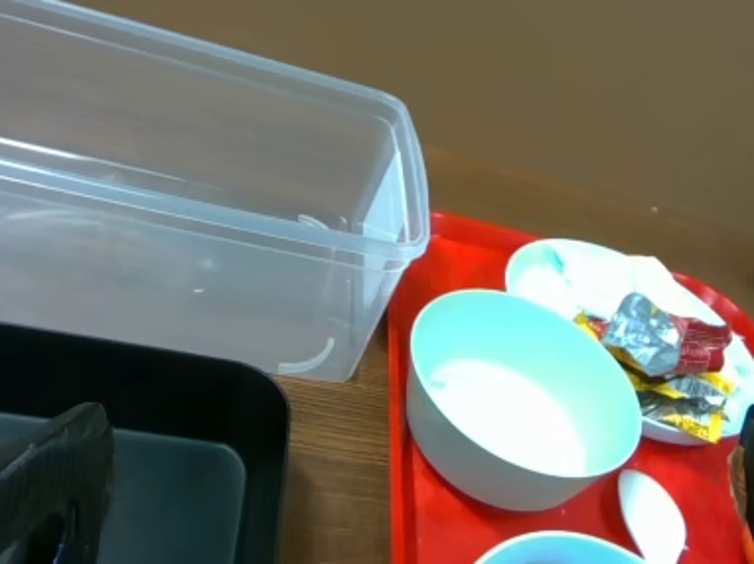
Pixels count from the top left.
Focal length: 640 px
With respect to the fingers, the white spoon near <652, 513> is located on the right.
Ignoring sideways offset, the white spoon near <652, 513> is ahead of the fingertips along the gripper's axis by 14 cm.
